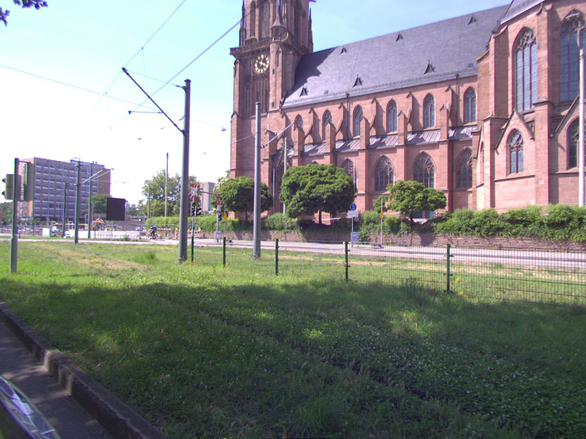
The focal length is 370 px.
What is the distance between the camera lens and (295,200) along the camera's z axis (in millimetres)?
35750

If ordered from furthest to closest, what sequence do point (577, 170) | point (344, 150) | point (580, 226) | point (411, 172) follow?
point (344, 150) → point (411, 172) → point (577, 170) → point (580, 226)

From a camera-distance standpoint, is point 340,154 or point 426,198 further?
point 340,154

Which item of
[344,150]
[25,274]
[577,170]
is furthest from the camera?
[344,150]

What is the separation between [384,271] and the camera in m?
12.3

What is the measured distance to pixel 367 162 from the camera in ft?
156

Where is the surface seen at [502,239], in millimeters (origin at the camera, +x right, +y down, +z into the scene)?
(15246, 1397, 25959)

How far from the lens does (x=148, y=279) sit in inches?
396

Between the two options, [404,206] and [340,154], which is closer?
[404,206]

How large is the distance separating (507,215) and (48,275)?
26948 millimetres

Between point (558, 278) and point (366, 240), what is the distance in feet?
74.0

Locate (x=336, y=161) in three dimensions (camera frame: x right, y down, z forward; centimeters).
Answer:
(599, -778, 5003)

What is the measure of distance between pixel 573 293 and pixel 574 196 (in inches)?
1002

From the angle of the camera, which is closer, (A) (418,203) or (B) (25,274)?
(B) (25,274)

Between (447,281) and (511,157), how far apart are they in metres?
27.5

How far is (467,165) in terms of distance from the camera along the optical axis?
4183 cm

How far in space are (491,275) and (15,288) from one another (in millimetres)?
12703

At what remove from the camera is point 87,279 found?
9.66 meters

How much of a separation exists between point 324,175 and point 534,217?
18.6 m

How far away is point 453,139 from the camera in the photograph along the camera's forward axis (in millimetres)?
42215

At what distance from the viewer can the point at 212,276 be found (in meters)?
10.9

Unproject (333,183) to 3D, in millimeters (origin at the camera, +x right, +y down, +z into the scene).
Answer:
(3952, -3448, 35677)

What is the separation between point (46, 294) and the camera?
7604 mm
